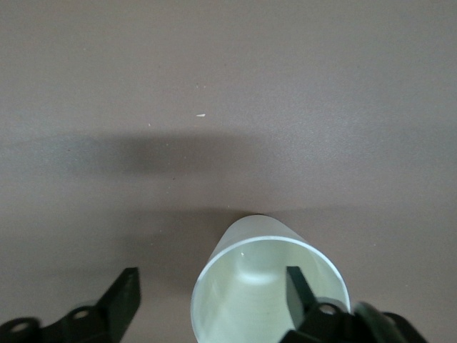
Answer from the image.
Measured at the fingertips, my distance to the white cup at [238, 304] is 3.4cm.
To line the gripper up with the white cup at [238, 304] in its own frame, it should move 1.6cm right and 2.7cm down.
